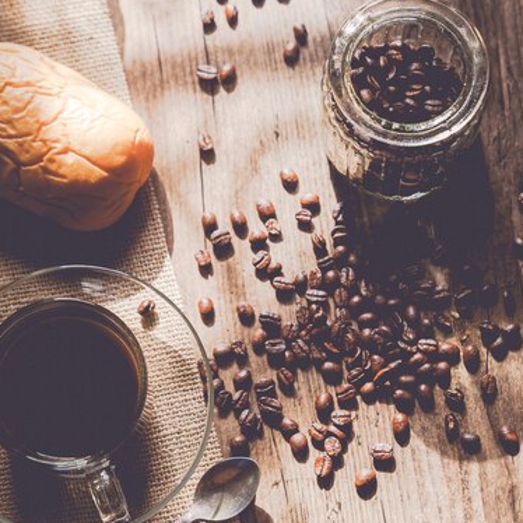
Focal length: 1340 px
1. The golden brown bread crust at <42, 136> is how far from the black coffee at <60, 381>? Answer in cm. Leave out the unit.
12.8
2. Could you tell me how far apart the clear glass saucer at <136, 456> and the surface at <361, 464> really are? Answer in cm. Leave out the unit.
12.7
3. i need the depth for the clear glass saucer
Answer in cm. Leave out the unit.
65.2
